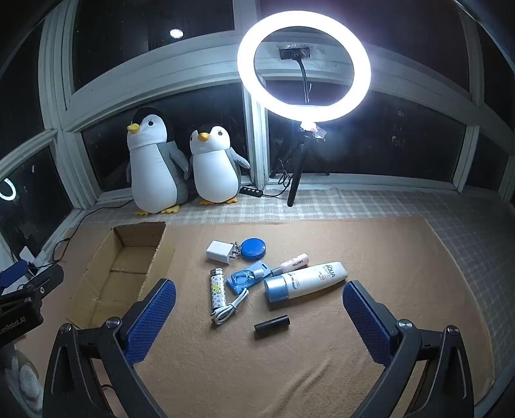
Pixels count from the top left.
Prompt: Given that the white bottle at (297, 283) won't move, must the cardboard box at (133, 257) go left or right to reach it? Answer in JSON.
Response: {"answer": "right"}

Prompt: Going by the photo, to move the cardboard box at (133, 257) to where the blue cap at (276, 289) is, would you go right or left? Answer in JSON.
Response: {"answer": "right"}

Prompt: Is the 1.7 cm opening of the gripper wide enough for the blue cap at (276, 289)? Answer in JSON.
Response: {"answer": false}

